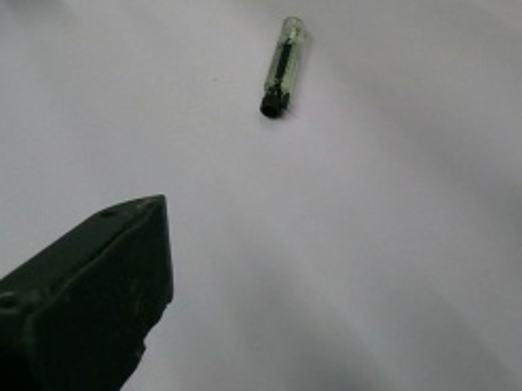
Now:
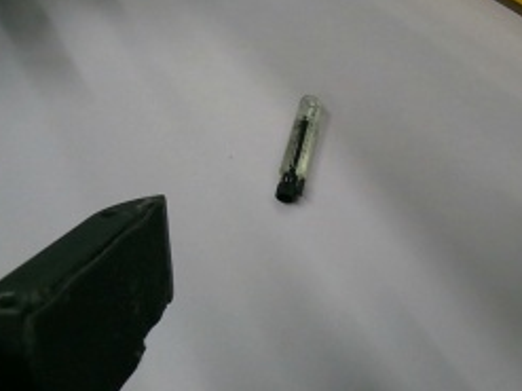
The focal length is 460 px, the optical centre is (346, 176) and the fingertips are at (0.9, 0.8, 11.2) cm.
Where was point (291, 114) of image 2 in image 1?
[274, 37]
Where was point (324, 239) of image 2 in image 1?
[309, 150]
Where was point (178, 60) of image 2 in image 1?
out of view
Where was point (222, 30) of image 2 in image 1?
out of view
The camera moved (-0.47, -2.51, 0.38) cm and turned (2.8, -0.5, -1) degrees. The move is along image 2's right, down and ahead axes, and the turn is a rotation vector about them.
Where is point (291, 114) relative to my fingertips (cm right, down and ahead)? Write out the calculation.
In image 1: (274, 37)
Lens distortion: small
With the camera's turn undone = (274, 37) rotated by (-2.8, 0.5, 1) degrees = (281, 60)
Parallax in y = 60 − 114 = -54 px
Pixels from centre = 60 − 176 = -116 px
Depth = (focal length × move down − pixels from centre × move ahead) / parallax = (460 × (-2.51) − (-116) × 0.38) / (-54) = (-1154.6 − (-44.08)) / (-54) = -1110.52 / (-54) = 20.6 cm
Right of the camera = (x − centre x) × depth / focal length = (291 − 346) × 20.6 / 460 = -2.5 cm
Down from the camera = (y − centre y) × depth / focal length = (114 − 176) × 20.6 / 460 = -2.8 cm
From the fingertips = (right, down, depth) − fingertips = (-2.5, -2.8, 20.6) − (0.9, 0.8, 11.2) = (-3.4, -3.6, 9.4) cm
Between the fingers? no
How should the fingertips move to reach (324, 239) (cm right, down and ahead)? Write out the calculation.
In image 1: (309, 150)
Lens distortion: small
With the camera's turn undone = (309, 150) rotated by (-2.8, 0.5, 1) degrees = (313, 172)
Parallax in y = 172 − 239 = -67 px
Pixels from centre = 172 − 176 = -4 px
Depth = (focal length × move down − pixels from centre × move ahead) / parallax = (460 × (-2.51) − (-4) × 0.38) / (-67) = (-1154.6 − (-1.52)) / (-67) = -1153.08 / (-67) = 17.2 cm
Right of the camera = (x − centre x) × depth / focal length = (324 − 346) × 17.2 / 460 = -0.8 cm
Down from the camera = (y − centre y) × depth / focal length = (239 − 176) × 17.2 / 460 = 2.4 cm
From the fingertips = (right, down, depth) − fingertips = (-0.8, 2.4, 17.2) − (0.9, 0.8, 11.2) = (-1.7, 1.6, 6.0) cm
Between the fingers? no
